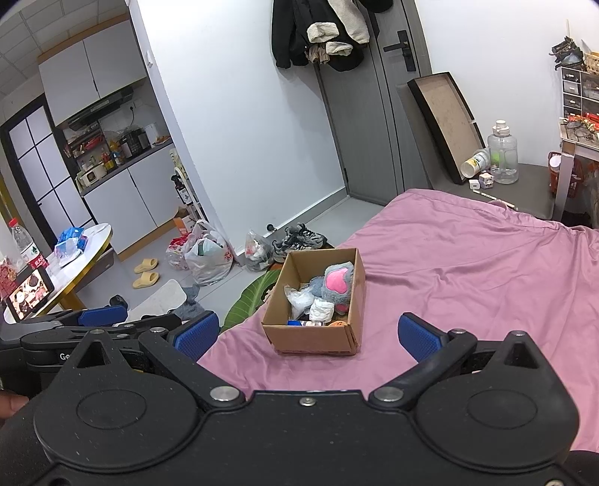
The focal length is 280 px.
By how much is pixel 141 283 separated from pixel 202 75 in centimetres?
145.1

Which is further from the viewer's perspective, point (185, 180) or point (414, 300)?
point (185, 180)

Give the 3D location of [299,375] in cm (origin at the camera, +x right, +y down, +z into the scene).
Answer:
(-1.4, 23.7, 47.7)

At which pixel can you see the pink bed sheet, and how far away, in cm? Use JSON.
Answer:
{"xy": [468, 262], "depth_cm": 55.4}

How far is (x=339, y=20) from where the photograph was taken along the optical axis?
100.3 cm

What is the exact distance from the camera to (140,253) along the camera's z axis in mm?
2263

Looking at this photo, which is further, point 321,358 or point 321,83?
point 321,83

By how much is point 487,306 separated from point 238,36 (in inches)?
64.34

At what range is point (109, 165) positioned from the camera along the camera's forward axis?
2.137m

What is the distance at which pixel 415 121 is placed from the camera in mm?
853

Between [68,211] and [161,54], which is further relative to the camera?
[68,211]

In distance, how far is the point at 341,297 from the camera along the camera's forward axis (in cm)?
53.4

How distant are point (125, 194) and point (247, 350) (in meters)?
2.297

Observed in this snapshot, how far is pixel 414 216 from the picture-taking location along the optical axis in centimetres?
74.8

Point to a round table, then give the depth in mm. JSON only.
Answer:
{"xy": [93, 245], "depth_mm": 674}

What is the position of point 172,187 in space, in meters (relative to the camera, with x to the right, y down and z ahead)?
(-1.273, -0.554, 2.381)

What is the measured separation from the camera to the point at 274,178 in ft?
5.381

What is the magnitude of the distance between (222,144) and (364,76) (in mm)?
871

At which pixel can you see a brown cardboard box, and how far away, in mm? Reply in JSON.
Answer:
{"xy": [313, 338], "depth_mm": 462}

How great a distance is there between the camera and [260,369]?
50.1 cm
